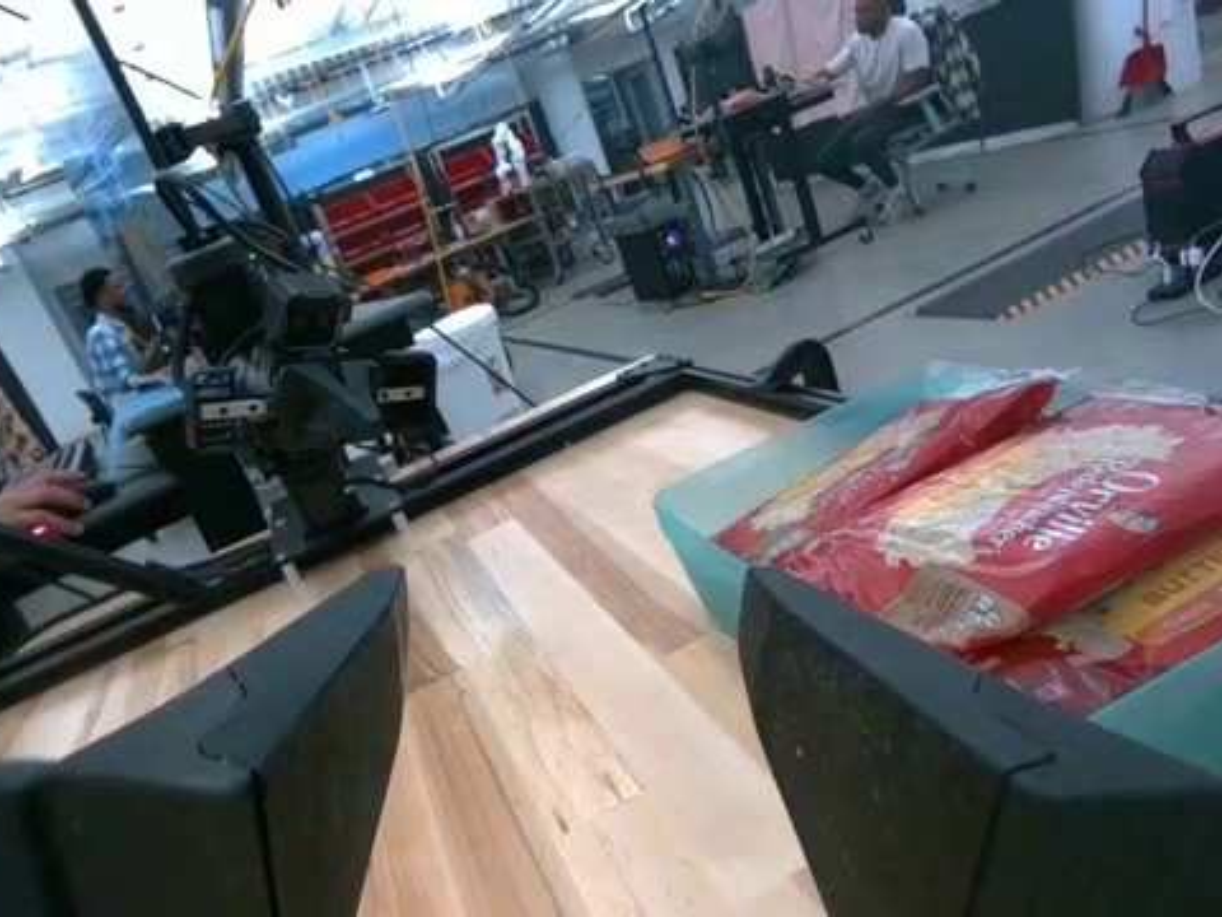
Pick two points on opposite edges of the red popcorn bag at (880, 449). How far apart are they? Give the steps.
True span ~ 16.3 cm
Endpoints: (718, 533), (1030, 372)
Span in the image = sqrt((1030 - 718)**2 + (533 - 372)**2) = 351 px
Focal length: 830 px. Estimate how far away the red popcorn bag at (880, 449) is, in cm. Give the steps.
Distance from the camera = focal length * true span / span in the image = 830 * 16.3 / 351 = 38.5 cm
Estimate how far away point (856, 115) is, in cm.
507.4
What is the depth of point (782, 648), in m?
0.093
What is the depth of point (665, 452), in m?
0.666
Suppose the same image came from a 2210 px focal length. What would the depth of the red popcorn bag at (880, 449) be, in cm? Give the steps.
Distance from the camera = focal length * true span / span in the image = 2210 * 16.3 / 351 = 102.6 cm
